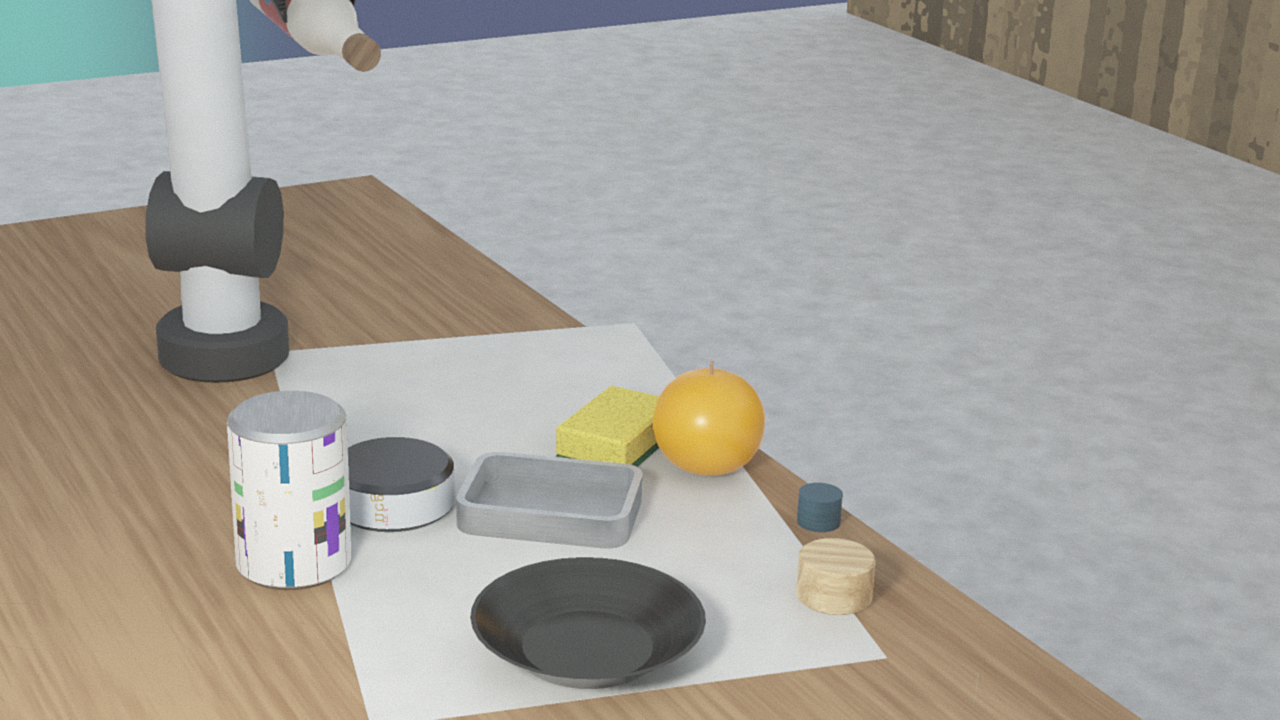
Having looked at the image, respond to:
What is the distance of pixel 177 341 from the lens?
4.817ft

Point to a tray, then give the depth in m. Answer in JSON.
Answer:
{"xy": [550, 500], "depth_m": 1.301}

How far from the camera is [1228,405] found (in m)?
3.571

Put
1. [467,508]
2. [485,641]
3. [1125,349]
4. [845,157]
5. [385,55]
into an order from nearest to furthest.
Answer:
[485,641] < [467,508] < [1125,349] < [845,157] < [385,55]

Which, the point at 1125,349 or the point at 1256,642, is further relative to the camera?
the point at 1125,349

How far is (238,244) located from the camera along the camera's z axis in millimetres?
1436

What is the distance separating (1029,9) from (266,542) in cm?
499.7

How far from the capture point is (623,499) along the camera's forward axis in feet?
4.285

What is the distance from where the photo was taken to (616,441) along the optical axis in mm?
1333

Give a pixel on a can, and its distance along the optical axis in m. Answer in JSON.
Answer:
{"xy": [399, 484], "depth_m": 1.247}

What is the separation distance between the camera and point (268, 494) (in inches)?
45.36

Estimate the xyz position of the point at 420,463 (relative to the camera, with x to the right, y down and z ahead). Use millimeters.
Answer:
(-151, 71, 1277)

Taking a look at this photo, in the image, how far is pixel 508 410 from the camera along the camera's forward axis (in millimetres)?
1445

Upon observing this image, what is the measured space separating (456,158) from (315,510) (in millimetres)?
3802

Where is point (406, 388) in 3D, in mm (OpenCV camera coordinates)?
(-186, 23, 1478)

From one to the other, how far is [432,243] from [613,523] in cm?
62.6

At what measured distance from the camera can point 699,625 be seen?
1.112 metres

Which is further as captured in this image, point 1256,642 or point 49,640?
point 1256,642

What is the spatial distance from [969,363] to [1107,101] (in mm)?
2113
